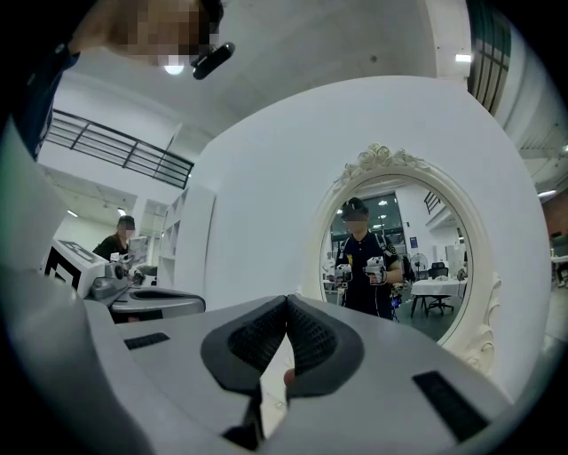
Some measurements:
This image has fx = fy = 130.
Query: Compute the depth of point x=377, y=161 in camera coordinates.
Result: Depth: 14 in.
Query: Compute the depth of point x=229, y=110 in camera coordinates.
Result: Depth: 107 in.
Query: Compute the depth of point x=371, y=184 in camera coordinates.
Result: Depth: 15 in.
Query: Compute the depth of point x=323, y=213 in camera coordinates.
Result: Depth: 18 in.
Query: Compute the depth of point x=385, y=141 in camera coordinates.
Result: Depth: 14 in.
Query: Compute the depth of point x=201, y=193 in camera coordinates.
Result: Depth: 42 in.
